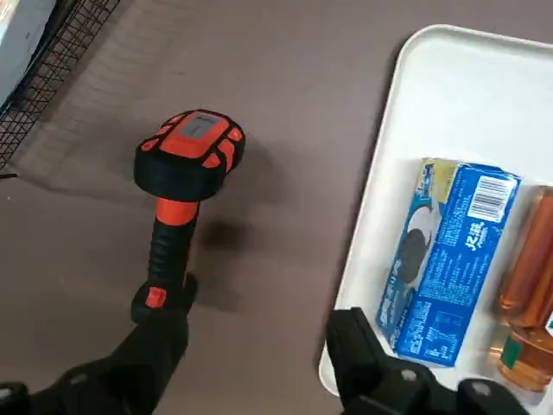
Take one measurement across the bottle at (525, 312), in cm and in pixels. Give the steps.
Real size ≈ 15.5 cm
Edge pixels: (525, 223), (525, 389)
Apparent size = 389 - 223 = 166 px
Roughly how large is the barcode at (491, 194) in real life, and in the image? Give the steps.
Real size ≈ 3.2 cm
Edge pixels: (484, 219), (497, 179)
Apparent size = √((497 - 484)² + (219 - 179)²) = 42 px
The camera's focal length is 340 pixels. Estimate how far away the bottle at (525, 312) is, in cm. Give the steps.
Depth = focal length × real size / apparent size = 340 × 15.5 / 166 = 31.7 cm
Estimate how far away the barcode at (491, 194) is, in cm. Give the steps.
Depth = focal length × real size / apparent size = 340 × 3.2 / 42 = 25.9 cm
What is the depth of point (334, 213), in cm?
33.2
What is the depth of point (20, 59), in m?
0.291
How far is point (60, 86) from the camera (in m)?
0.324
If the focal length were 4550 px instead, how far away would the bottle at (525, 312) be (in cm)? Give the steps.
Depth = focal length × real size / apparent size = 4550 × 15.5 / 166 = 424.8 cm
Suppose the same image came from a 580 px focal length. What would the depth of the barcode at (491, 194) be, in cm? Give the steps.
Depth = focal length × real size / apparent size = 580 × 3.2 / 42 = 44.2 cm
